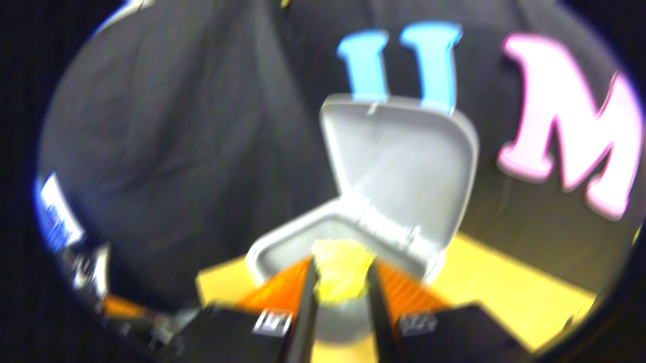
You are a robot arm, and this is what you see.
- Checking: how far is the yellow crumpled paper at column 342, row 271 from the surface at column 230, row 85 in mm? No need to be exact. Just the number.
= 812
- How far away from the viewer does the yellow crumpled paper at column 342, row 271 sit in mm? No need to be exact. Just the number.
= 118
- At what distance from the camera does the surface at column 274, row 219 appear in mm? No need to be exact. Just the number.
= 1094
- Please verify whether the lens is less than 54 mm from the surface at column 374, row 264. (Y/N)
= N
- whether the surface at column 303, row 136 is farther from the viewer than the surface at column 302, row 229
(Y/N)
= Y
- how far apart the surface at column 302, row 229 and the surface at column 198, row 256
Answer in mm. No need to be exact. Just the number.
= 1041
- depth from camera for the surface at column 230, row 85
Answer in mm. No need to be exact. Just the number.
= 659
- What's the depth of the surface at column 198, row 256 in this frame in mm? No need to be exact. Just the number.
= 1012
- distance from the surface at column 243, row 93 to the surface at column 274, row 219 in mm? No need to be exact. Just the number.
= 741
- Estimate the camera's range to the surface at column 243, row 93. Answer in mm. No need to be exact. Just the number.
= 693
